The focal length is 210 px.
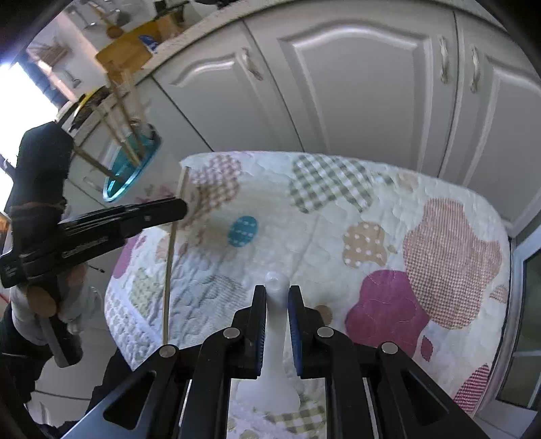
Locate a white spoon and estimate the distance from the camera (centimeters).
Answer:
(276, 338), 12.8 centimeters

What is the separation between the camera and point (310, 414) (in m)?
0.135

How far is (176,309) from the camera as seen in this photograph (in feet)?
0.784

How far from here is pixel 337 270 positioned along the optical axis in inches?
7.44

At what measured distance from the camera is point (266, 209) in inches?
9.90

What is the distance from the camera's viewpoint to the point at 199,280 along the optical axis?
0.245 meters

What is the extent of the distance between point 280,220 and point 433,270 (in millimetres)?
174

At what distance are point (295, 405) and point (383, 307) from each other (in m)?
0.119

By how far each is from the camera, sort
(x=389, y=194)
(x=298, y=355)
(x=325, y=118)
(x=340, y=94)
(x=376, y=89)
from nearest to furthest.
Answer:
(x=298, y=355), (x=389, y=194), (x=376, y=89), (x=340, y=94), (x=325, y=118)

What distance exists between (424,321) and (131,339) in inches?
14.99

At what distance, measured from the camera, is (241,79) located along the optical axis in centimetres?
45.3

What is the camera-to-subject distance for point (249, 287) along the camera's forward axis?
21.5cm

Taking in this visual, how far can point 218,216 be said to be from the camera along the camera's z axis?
279mm

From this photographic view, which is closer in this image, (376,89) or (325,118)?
(376,89)

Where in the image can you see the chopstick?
[171,243]

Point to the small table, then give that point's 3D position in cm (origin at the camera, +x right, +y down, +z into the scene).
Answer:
(338, 219), at (6.9, -2.1, 21.0)

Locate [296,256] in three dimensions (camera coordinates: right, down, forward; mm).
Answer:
(24, 17, 211)

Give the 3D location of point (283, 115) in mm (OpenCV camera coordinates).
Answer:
(32, -371, 544)

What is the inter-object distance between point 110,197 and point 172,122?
61.7 centimetres

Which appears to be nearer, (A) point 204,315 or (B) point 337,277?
(B) point 337,277
